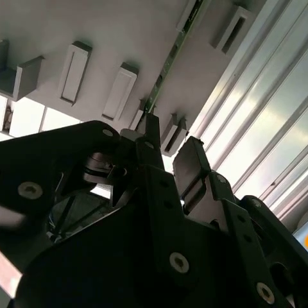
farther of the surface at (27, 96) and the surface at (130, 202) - the surface at (27, 96)
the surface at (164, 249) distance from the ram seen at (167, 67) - 20.0 centimeters
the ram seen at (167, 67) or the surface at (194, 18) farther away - the ram seen at (167, 67)
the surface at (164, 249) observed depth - 6.3 centimeters
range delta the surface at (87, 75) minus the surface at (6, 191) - 18.0 centimeters
